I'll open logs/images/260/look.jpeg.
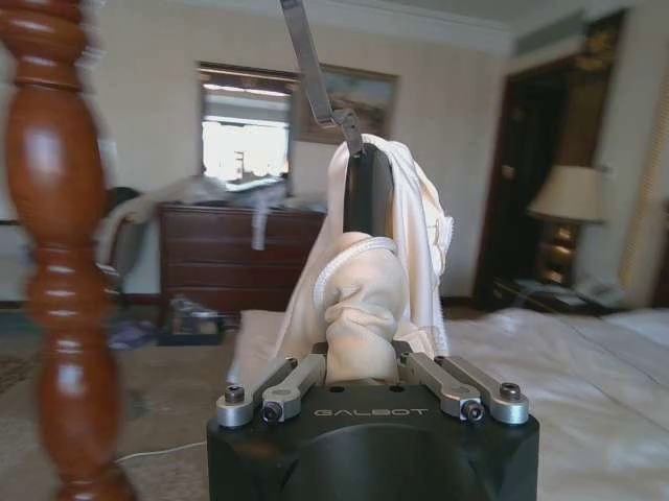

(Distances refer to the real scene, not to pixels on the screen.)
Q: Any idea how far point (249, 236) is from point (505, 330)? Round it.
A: 6 feet
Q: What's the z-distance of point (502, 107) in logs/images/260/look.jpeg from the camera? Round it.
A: 12 feet
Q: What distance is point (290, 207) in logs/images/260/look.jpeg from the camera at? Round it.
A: 10 feet
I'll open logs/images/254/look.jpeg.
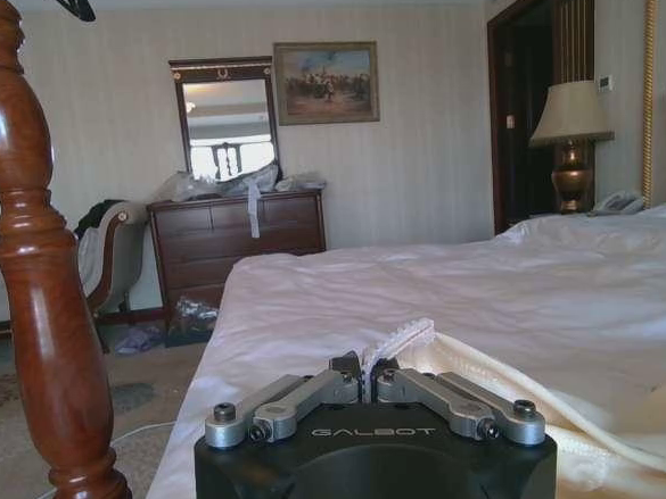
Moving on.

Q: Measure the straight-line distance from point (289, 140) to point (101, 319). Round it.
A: 7 feet
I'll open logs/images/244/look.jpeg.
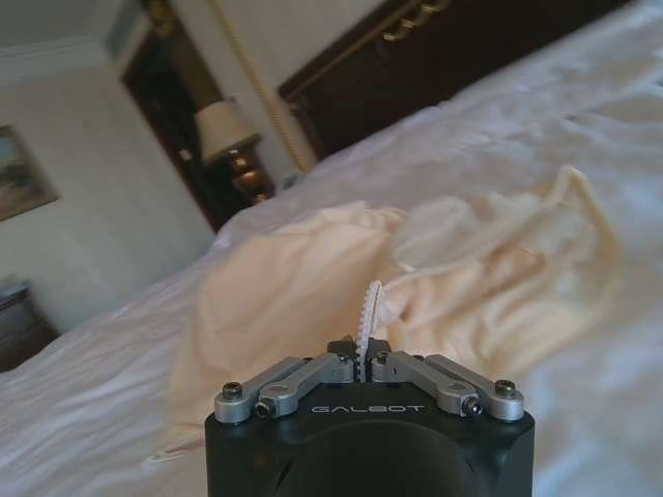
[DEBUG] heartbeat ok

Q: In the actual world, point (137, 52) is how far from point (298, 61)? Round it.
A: 6 feet
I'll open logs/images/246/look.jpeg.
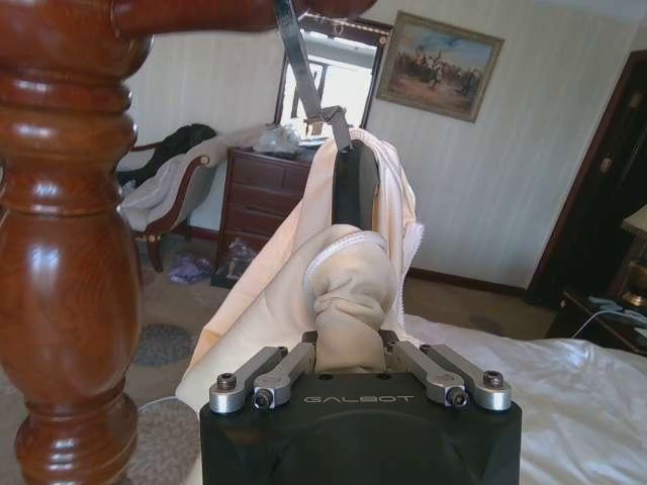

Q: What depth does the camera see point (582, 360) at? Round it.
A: 5 feet
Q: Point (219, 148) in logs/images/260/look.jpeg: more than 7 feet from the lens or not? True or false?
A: true
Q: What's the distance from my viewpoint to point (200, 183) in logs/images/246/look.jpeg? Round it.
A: 9 feet
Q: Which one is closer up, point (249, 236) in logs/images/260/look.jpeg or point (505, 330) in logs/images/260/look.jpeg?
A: point (505, 330) in logs/images/260/look.jpeg
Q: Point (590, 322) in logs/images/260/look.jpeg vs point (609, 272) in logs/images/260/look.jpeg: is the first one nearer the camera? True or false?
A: true
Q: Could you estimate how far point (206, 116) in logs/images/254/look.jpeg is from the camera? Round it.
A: 11 feet
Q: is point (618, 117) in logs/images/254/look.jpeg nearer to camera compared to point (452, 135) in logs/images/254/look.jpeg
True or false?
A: true
